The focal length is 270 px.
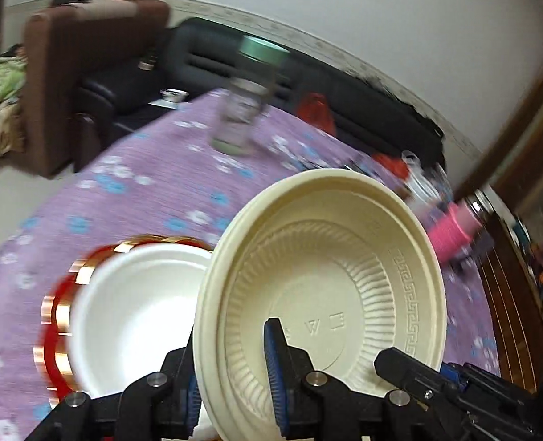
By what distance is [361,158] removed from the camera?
0.525m

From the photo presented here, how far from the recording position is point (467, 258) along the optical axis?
1.841 feet

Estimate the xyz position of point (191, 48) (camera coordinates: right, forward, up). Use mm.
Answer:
(-416, 1304, 1011)

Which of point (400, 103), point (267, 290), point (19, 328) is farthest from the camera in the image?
point (400, 103)

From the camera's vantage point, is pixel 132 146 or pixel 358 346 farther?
pixel 132 146

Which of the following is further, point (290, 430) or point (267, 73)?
point (267, 73)

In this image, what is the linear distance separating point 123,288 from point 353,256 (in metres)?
0.148

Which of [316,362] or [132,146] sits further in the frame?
[132,146]

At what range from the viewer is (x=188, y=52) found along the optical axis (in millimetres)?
1311

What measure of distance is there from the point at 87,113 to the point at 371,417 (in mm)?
1441

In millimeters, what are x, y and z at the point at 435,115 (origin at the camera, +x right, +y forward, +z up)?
(1119, 1513, 739)

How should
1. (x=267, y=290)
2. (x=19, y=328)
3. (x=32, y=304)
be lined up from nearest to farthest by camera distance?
(x=267, y=290), (x=19, y=328), (x=32, y=304)

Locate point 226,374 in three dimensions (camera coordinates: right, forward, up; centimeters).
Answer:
(-1.4, 7.9, -5.0)

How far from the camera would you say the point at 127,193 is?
0.312m

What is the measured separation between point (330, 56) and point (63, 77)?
1.459 metres

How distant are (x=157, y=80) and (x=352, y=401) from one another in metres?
1.571

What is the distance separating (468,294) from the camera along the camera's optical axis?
52.1 cm

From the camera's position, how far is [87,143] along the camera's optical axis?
1.124 meters

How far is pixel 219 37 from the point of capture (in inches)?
50.93

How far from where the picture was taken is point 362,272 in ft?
0.517

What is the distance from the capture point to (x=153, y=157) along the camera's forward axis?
14.90 inches

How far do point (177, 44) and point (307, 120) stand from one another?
935 millimetres

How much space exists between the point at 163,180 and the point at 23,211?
120.2cm
